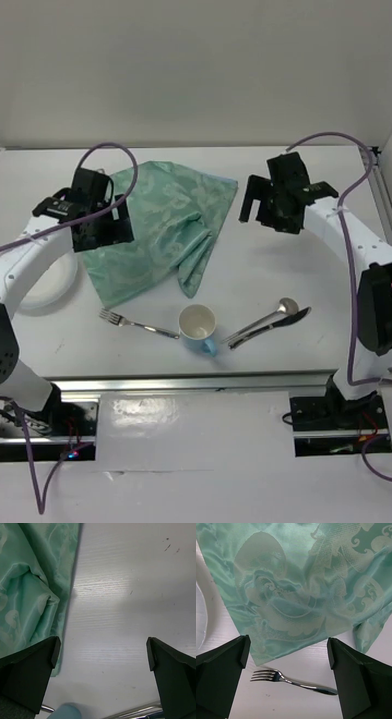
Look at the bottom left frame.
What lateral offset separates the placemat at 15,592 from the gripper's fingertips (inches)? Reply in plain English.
Seen from the wrist camera, the placemat at 15,592 is offset from the fingertips by 6.4 inches to the left.
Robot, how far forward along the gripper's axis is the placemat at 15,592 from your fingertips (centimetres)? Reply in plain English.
The approach-axis offset between the TCP and the placemat at 15,592 is 13.7 centimetres.
